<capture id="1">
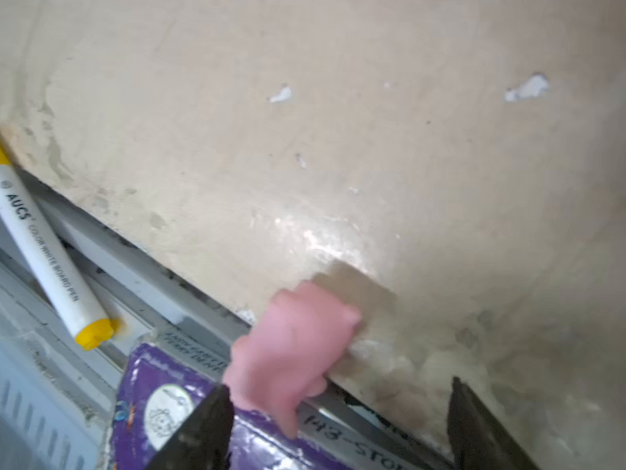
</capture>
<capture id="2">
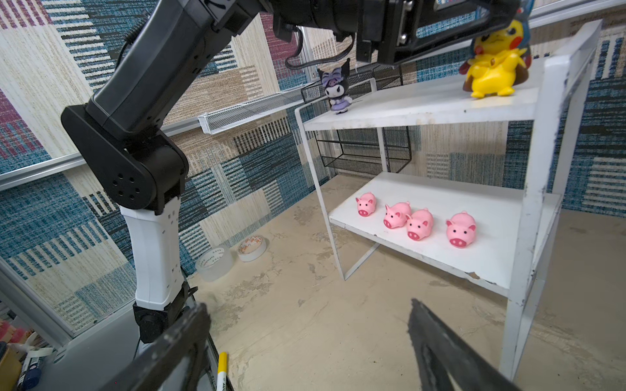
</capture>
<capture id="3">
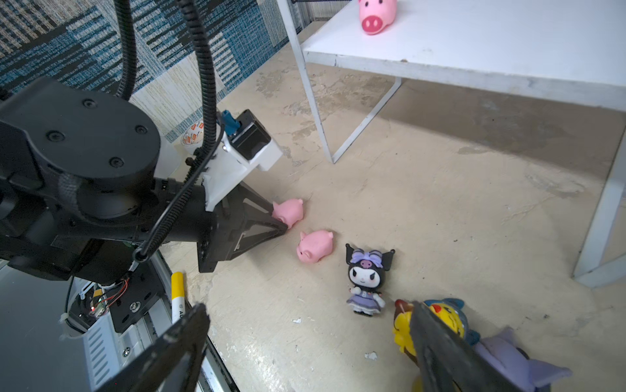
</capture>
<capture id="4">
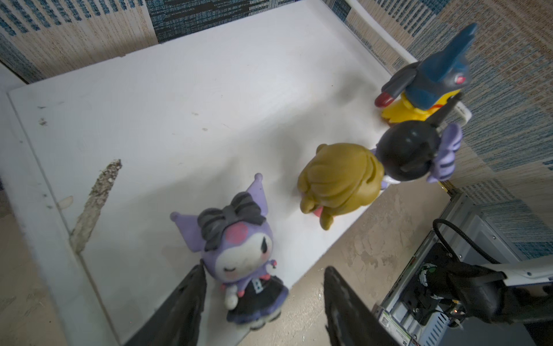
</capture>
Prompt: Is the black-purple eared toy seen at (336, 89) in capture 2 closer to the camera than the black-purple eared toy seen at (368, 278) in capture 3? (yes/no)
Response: no

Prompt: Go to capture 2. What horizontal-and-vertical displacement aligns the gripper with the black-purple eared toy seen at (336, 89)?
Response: right: 4 cm, up: 7 cm

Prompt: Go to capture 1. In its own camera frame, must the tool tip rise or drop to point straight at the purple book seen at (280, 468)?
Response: down

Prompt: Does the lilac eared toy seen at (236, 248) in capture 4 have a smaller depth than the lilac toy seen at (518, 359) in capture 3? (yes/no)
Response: yes

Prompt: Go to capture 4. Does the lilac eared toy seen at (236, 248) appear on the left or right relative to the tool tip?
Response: left

